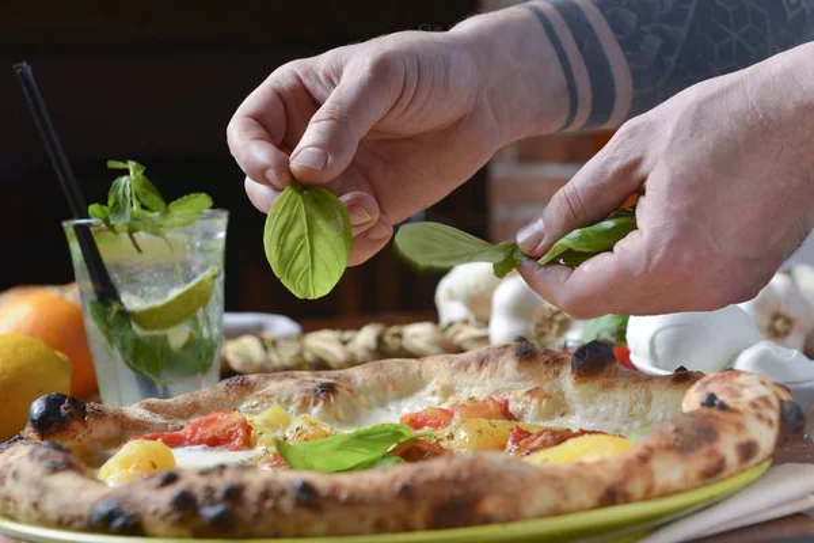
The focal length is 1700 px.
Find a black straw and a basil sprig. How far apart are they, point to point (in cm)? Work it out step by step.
Black straw: pixel (68, 188), depth ~ 85.0 cm
Basil sprig: pixel (504, 253), depth ~ 72.6 cm
Offset in the image plane ~ 21.3 cm
Depth offset = 85.0 - 72.6 = 12.4 cm
Straight-line distance = sqrt(offset in the image plane**2 + depth offset**2) = sqrt(21.3**2 + 12.4**2) = 24.6 cm
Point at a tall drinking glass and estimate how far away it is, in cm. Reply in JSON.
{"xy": [155, 308], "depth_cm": 83.1}
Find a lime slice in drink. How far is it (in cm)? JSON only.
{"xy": [177, 303], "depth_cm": 83.5}
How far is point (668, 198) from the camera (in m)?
0.70
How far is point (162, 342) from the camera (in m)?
0.83
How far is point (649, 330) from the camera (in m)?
0.80
